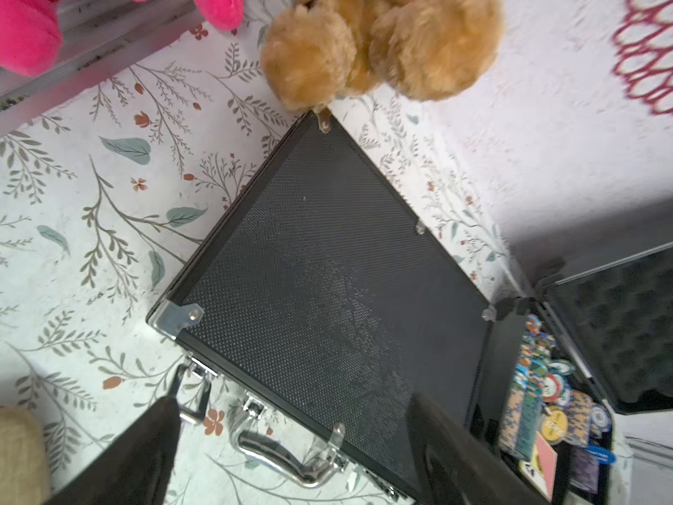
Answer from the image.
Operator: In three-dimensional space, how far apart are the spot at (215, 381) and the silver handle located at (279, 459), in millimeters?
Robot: Somewhere around 83 millimeters.
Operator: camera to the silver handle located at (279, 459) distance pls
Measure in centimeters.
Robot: Estimated at 23.0 centimeters.
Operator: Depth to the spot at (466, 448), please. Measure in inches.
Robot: 2.6 inches, roughly.
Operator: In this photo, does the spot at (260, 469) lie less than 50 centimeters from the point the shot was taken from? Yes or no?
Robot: Yes
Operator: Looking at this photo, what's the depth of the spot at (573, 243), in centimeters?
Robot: About 49.5 centimeters.
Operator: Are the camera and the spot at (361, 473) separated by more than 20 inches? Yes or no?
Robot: No
